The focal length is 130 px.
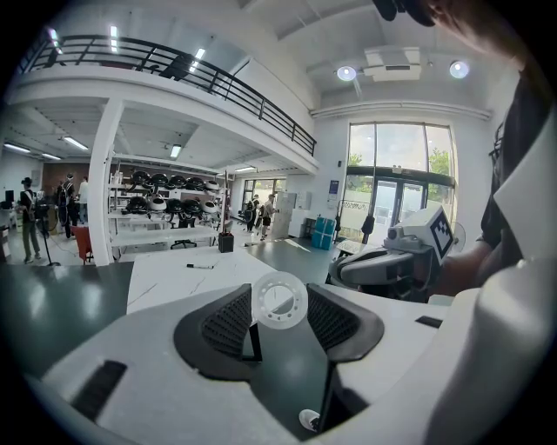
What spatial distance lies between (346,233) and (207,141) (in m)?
5.12

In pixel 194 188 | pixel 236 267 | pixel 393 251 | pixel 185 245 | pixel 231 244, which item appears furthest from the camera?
pixel 185 245

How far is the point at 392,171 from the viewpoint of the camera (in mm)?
3164

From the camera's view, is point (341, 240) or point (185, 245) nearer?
point (185, 245)

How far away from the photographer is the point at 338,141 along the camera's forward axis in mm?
4046

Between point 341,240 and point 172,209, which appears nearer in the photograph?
point 172,209

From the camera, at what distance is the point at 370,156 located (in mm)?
3592

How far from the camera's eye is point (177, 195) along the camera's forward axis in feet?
17.98

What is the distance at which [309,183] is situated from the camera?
4790mm

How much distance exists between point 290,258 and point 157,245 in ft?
10.57

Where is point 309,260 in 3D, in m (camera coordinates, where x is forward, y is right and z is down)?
(2.830, 0.705, 0.893)

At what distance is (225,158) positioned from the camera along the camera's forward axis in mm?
4420

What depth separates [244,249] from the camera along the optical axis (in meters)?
3.08

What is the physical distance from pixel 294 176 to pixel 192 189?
4018mm

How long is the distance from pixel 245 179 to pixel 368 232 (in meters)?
5.47

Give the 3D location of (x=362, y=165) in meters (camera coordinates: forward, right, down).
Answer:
(3.786, 2.838, -1.850)

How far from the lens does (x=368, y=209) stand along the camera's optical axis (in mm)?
3716

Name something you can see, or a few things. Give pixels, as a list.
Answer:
- roll (259, 304)
